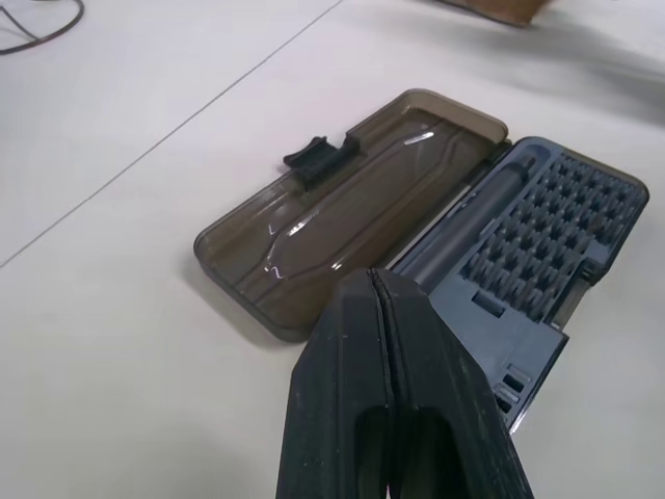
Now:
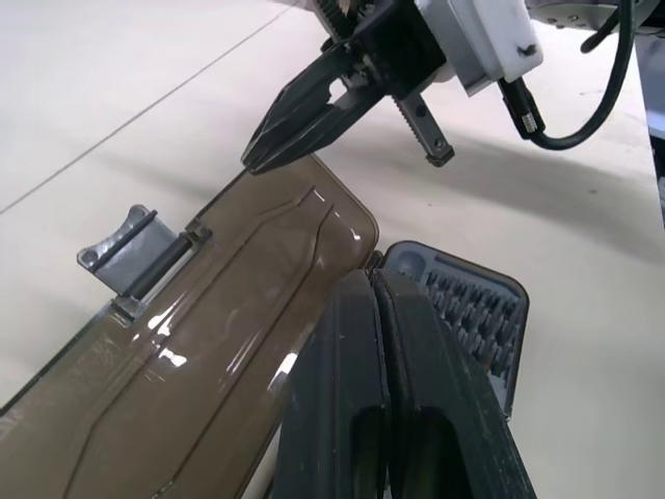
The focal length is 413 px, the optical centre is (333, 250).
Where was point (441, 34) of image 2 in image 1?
out of view
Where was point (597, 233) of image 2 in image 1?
out of view
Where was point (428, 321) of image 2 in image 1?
on the gripper
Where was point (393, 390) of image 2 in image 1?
on the gripper
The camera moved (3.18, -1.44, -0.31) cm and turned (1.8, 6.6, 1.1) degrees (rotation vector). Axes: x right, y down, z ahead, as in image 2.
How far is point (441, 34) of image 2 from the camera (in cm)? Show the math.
Same point in image 1: out of view, so can't triangulate
Depth by eye: about 14.5 cm
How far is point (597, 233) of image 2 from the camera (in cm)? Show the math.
Same point in image 1: out of view, so can't triangulate
Depth by eye: about 28.0 cm
